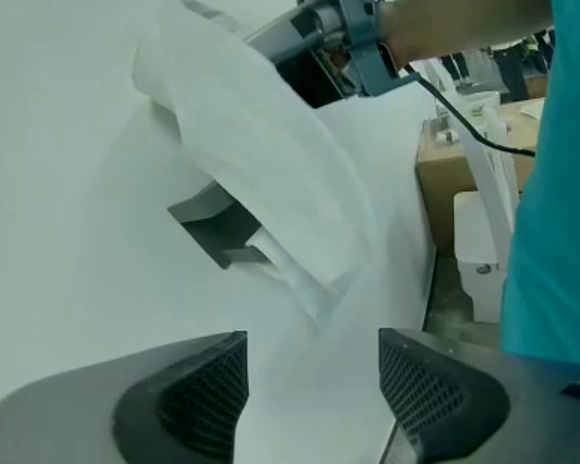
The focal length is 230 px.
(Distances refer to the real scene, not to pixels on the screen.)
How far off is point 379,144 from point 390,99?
30.2cm

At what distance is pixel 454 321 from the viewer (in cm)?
90.1

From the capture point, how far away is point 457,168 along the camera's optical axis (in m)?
0.767

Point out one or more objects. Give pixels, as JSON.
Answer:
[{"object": "roll", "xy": [249, 132]}, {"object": "holder", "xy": [221, 223]}]

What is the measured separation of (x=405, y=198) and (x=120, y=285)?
0.886 m

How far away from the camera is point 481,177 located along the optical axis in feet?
1.420

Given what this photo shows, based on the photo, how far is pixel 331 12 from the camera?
150 millimetres

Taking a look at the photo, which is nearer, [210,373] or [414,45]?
[210,373]

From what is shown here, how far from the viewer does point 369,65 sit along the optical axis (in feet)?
0.563

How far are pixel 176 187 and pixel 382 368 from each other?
0.806 feet

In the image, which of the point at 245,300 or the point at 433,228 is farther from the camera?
the point at 433,228

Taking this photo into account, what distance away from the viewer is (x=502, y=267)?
497 mm

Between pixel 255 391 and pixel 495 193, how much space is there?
655mm

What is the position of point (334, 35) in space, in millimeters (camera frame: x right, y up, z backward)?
(36, 179, -161)

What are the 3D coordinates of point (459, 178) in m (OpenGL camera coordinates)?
(0.715, 0.225, -0.789)

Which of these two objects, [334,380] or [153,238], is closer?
[153,238]

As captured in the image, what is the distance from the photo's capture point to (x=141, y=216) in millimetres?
208

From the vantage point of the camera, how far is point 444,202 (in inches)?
35.72
